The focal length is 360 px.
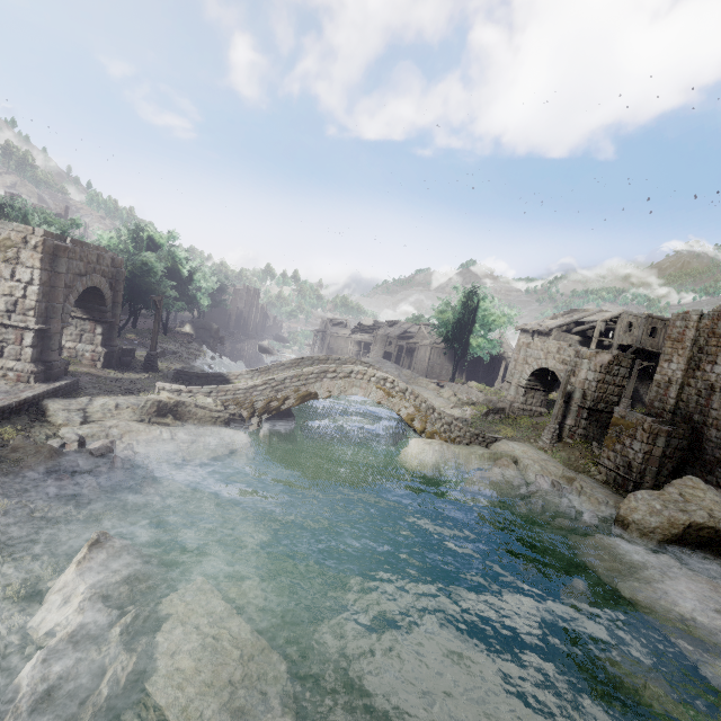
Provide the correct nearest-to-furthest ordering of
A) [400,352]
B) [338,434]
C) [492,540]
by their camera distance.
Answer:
[492,540], [338,434], [400,352]

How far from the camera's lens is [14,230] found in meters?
13.6

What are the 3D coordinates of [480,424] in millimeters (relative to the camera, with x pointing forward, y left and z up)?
(26703, -8887, -4715)

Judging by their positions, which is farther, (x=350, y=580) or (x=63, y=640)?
(x=350, y=580)

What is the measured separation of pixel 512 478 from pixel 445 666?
38.8 feet

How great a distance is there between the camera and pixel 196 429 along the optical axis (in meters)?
16.0

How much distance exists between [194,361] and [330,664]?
3143 centimetres

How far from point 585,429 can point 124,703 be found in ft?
81.9

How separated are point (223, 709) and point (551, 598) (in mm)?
9415

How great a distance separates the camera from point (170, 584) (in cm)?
865

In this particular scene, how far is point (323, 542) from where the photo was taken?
12.2 meters

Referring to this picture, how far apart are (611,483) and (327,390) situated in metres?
15.3

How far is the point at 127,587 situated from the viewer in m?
7.62

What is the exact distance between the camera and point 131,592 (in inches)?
300

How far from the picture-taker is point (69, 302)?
52.5 feet

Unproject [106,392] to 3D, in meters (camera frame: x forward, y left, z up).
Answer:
(16.66, 11.74, -1.48)

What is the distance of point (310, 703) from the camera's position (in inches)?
275

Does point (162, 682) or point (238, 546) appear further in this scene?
point (238, 546)

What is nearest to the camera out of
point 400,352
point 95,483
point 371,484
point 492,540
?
point 95,483

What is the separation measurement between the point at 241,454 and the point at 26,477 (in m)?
7.23

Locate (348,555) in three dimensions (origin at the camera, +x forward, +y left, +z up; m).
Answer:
(11.77, 0.39, -6.38)

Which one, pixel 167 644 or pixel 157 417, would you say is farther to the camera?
pixel 157 417

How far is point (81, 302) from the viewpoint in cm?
1917
